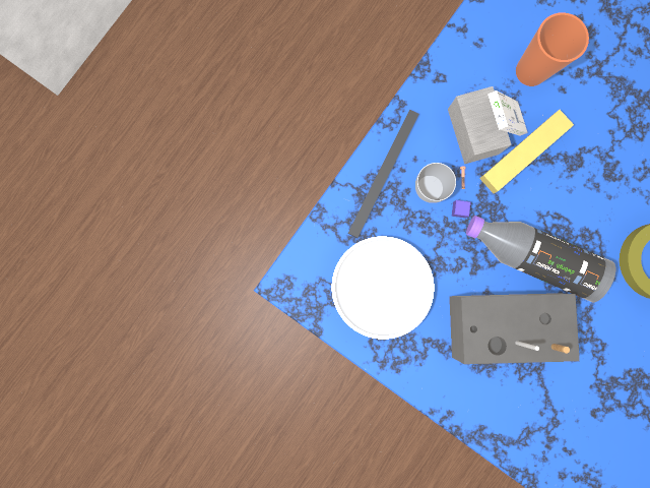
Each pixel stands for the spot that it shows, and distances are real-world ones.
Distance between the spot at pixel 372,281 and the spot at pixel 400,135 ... 22.0 centimetres
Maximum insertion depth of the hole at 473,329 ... 1.6 centimetres
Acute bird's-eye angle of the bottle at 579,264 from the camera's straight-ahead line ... 66°
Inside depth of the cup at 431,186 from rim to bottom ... 4.9 centimetres
